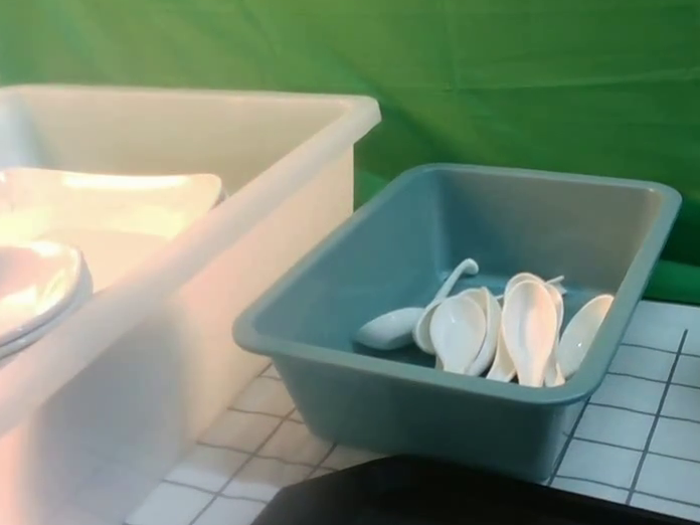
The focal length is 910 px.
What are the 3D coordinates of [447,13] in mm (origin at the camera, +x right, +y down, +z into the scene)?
(76, -193, 715)

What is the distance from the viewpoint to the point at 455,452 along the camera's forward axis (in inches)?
21.24

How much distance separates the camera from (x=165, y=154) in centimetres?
87.6

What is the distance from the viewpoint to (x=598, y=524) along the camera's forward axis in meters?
0.494

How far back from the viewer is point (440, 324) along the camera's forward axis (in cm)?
64.4

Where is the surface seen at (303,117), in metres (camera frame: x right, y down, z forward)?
(-0.039, -0.123, 0.792)

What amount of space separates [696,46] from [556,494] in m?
0.336

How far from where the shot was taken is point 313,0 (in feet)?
2.529

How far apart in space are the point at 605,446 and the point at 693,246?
22.0 centimetres

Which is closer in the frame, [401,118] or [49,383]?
[49,383]

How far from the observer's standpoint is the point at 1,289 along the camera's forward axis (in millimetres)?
582

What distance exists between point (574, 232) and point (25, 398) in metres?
0.440

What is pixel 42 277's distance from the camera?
57.0cm

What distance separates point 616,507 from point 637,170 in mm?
303

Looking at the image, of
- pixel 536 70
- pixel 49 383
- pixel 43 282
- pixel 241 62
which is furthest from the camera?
pixel 241 62

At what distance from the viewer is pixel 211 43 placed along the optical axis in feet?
2.769

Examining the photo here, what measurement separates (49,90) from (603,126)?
0.519 meters

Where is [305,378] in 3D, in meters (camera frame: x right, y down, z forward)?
(-0.027, 0.070, 0.555)

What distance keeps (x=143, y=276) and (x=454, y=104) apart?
0.329 m

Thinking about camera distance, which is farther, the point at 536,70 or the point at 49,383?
the point at 536,70

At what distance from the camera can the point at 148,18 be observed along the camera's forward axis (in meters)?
0.866

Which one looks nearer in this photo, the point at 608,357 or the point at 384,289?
the point at 608,357

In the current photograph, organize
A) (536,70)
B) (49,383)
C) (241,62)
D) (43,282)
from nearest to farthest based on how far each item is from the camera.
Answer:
(49,383)
(43,282)
(536,70)
(241,62)
